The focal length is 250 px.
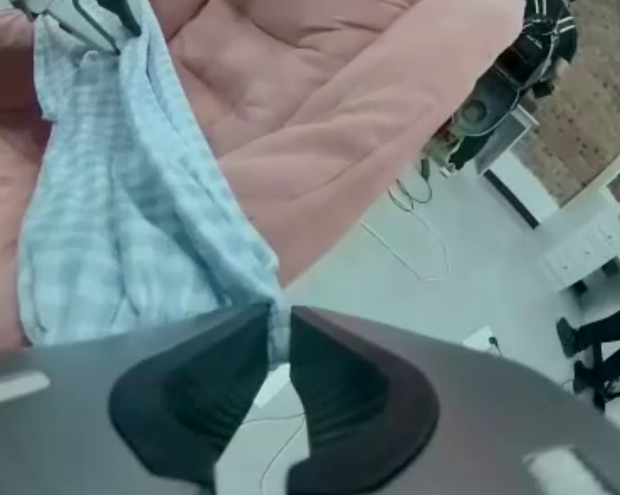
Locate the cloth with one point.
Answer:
(120, 198)

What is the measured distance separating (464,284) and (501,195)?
1593 mm

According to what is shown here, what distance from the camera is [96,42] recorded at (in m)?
0.16

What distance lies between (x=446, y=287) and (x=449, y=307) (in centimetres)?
10.7

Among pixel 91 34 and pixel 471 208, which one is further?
pixel 471 208

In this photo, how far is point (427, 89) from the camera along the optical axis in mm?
170

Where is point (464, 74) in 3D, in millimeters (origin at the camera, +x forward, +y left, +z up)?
(177, -147, 147)

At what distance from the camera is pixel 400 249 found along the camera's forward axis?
4.070 ft

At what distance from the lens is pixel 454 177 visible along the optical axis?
1.93m

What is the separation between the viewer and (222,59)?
13.46 inches

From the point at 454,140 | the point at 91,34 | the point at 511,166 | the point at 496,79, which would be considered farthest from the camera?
the point at 511,166

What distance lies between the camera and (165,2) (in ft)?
0.89

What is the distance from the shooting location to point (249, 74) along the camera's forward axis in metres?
0.34

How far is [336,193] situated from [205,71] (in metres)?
0.39

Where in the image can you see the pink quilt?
(313, 31)

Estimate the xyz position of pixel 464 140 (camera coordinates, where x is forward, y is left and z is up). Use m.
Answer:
(1.622, -1.171, 0.734)

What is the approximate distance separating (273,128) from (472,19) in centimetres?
28.3

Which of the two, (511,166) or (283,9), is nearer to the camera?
(283,9)

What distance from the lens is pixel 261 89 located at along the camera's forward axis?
329 millimetres
